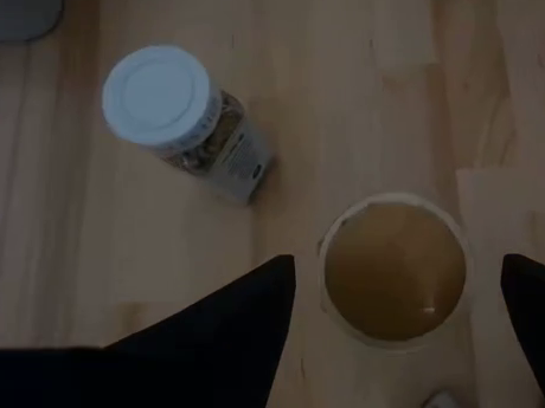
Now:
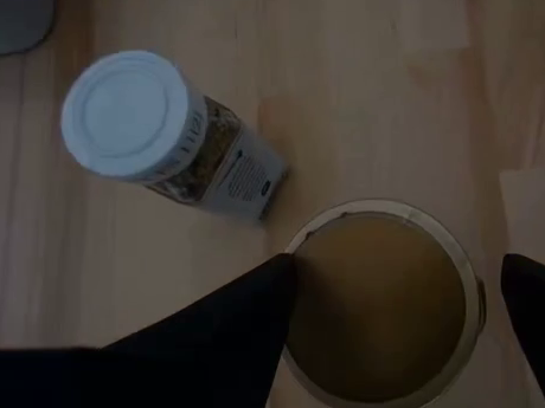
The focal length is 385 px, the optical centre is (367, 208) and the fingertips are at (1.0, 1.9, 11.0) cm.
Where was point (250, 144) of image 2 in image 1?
[248, 131]
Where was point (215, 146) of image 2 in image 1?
[223, 128]
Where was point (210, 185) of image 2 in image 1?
[216, 160]
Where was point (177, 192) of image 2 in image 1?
[189, 164]
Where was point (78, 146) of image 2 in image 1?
[116, 117]
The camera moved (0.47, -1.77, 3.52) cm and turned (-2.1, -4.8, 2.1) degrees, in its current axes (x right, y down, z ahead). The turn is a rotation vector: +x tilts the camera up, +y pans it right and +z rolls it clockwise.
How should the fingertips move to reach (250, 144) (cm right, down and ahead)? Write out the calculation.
Same point in image 1: (248, 131)
Lens distortion: small
Without the rotation = (248, 131) rotated by (2.1, 4.8, -2.1) degrees = (279, 122)
Disparity in x = 279 - 250 = 29 px
Pixels from centre = 279 - 367 = -88 px
Depth = (focal length * move right - pixels from centre * move ahead) / disparity = (385 * 0.47 - (-88) * 3.52) / 29 = (180.95 - (-309.76)) / 29 = 490.71 / 29 = 16.9 cm
Right of the camera = (x - centre x) * depth / focal length = (250 - 367) * 16.9 / 385 = -5.1 cm
Down from the camera = (y - centre y) * depth / focal length = (144 - 208) * 16.9 / 385 = -2.8 cm
From the fingertips = (right, down, depth) - fingertips = (-5.1, -2.8, 16.9) - (1.0, 1.9, 11.0) = (-6.1, -4.7, 5.9) cm
Between the fingers? no
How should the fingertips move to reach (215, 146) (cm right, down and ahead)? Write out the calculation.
Same point in image 1: (223, 128)
Lens distortion: small
Without the rotation = (223, 128) rotated by (2.1, 4.8, -2.1) degrees = (255, 120)
Disparity in x = 255 - 215 = 40 px
Pixels from centre = 255 - 367 = -112 px
Depth = (focal length * move right - pixels from centre * move ahead) / disparity = (385 * 0.47 - (-112) * 3.52) / 40 = (180.95 - (-394.24)) / 40 = 575.19 / 40 = 14.4 cm
Right of the camera = (x - centre x) * depth / focal length = (215 - 367) * 14.4 / 385 = -5.7 cm
Down from the camera = (y - centre y) * depth / focal length = (146 - 208) * 14.4 / 385 = -2.3 cm
From the fingertips = (right, down, depth) - fingertips = (-5.7, -2.3, 14.4) - (1.0, 1.9, 11.0) = (-6.7, -4.2, 3.4) cm
Between the fingers? no
